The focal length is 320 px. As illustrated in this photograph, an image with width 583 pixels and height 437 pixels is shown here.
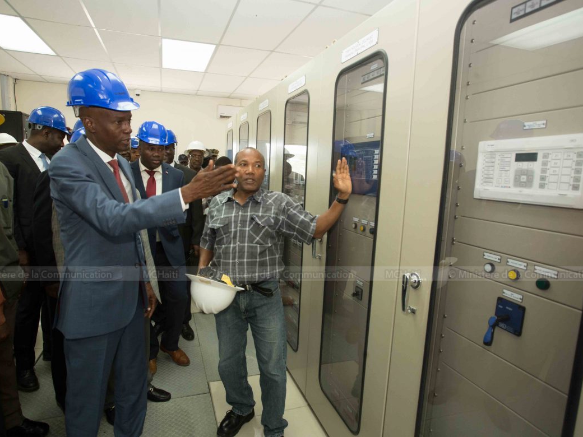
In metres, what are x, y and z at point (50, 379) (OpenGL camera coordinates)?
(-1.87, -1.25, -2.44)

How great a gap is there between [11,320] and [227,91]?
6.83 m

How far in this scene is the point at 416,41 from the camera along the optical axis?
1223 millimetres

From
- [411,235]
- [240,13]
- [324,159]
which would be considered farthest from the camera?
[240,13]

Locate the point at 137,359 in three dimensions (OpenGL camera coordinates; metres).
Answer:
(-0.78, -0.71, -1.61)

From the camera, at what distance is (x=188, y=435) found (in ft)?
6.54

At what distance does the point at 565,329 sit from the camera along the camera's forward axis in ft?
2.92

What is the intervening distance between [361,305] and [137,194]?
1320 millimetres

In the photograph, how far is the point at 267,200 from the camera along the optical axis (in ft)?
6.08

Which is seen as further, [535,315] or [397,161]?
[397,161]

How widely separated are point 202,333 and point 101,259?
2173mm

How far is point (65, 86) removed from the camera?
283 inches

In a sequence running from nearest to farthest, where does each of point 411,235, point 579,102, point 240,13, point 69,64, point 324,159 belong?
point 579,102 < point 411,235 < point 324,159 < point 240,13 < point 69,64

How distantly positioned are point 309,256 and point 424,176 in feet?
3.64

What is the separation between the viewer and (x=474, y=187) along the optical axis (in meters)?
1.10

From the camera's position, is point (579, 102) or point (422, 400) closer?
point (579, 102)

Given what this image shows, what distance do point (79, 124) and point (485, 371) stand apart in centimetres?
456

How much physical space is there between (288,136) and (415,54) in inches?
52.8

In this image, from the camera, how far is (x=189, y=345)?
3.05 meters

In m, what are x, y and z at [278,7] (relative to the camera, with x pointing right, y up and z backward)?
(-0.14, 2.31, -3.54)

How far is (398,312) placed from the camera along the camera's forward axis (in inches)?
53.0

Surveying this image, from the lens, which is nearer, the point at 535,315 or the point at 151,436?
the point at 535,315

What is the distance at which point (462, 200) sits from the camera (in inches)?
44.9
